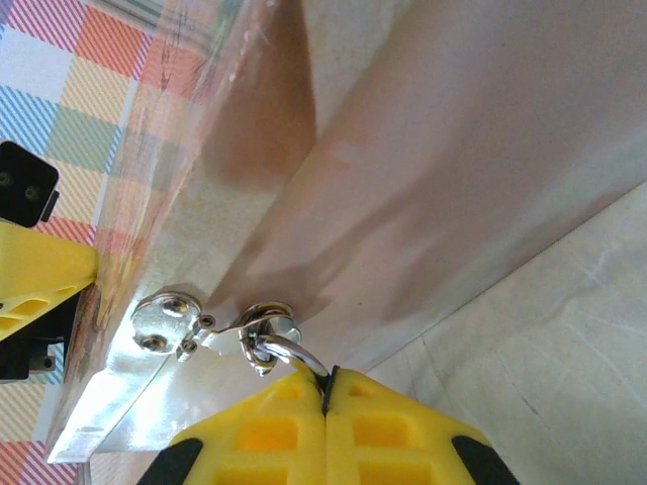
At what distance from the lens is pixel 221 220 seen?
0.223 feet

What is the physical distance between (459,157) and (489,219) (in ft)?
0.071

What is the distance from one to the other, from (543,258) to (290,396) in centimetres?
6.9

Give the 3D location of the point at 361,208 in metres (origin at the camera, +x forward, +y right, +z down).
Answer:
(0.072, 0.008, -0.006)

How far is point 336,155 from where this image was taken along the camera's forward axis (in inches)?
2.44

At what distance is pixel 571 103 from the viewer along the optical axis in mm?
64

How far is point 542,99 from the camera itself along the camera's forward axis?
6.2cm

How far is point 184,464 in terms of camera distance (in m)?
0.057

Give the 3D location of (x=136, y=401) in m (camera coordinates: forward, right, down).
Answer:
(0.122, -0.056, 0.049)

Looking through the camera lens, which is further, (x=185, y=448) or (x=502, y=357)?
(x=502, y=357)

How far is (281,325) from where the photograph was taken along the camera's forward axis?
93 mm

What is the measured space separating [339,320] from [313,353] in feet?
0.060

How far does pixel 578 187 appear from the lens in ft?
0.262

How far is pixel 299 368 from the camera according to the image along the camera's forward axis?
8.7 centimetres

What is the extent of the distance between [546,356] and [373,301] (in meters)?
0.042

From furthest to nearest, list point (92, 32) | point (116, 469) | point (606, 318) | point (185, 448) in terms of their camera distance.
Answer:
point (92, 32), point (116, 469), point (606, 318), point (185, 448)

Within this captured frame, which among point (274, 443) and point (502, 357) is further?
point (502, 357)

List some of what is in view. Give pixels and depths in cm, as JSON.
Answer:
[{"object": "shiny clasp", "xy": [203, 323], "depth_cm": 9.0}, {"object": "thin silvery shackle", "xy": [293, 352], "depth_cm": 8.7}]
